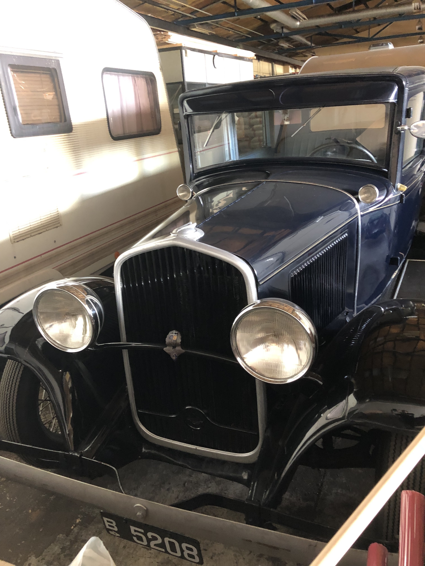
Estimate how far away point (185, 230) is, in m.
1.534
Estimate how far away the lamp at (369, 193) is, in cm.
238.8
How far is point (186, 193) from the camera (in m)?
2.692
